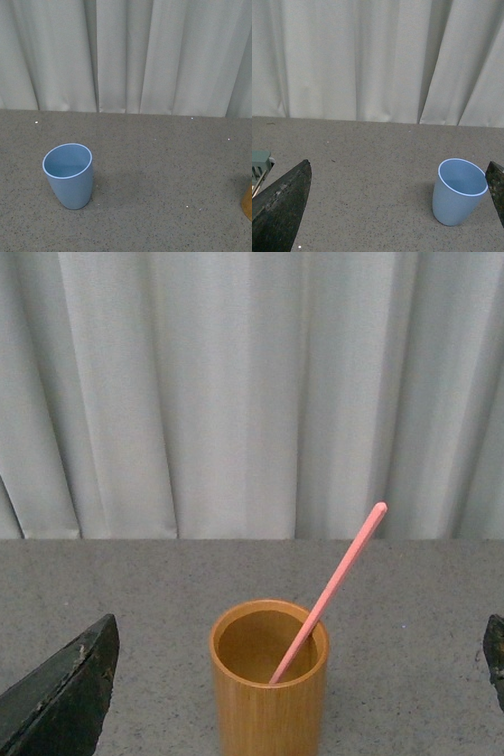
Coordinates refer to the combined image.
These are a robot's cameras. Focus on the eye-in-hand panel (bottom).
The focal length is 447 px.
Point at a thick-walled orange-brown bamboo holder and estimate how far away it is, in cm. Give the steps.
Position in the image: (269, 728)
Edge pixels: (215, 694), (323, 694)
Size in pixels = 323 - 215 = 108 px
Actual size: about 7.1 cm
Distance from the camera = focal length * actual size / size in pixels = 447 * 7.1 / 108 = 29.4 cm
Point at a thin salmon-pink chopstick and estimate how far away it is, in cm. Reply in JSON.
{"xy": [337, 579], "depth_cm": 30.0}
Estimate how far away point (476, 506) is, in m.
0.669
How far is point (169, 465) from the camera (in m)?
0.602
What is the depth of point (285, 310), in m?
0.487
